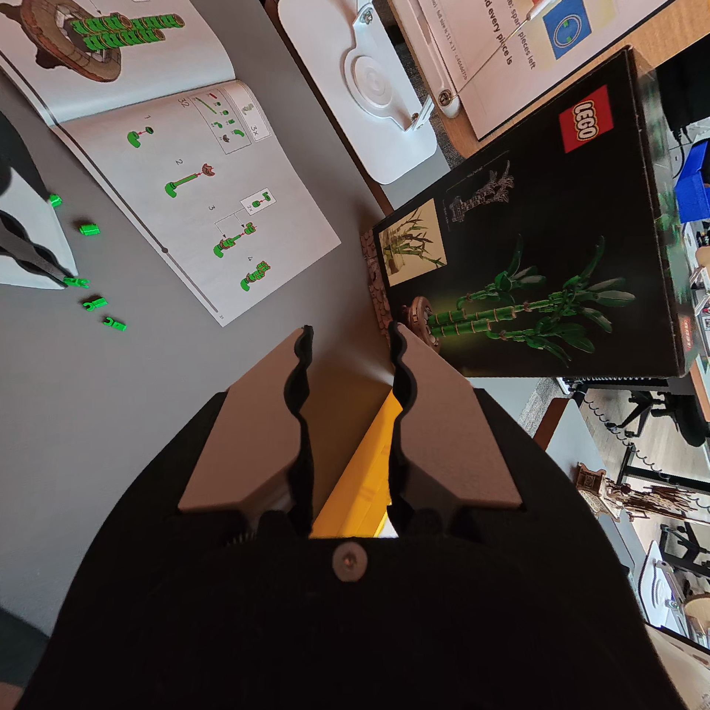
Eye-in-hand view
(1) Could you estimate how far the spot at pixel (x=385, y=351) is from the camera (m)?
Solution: Roughly 0.394 meters from the viewpoint.
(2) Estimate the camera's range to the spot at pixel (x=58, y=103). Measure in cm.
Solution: I'd say 22.9 centimeters.
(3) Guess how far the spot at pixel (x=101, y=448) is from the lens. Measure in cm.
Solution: Somewhere near 23.7 centimeters.
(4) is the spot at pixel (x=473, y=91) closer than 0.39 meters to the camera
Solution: Yes.
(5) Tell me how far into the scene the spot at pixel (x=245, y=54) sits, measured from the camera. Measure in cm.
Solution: Its depth is about 31.5 centimeters.
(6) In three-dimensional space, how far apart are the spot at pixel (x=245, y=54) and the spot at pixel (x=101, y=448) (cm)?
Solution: Looks like 40.9 centimeters.
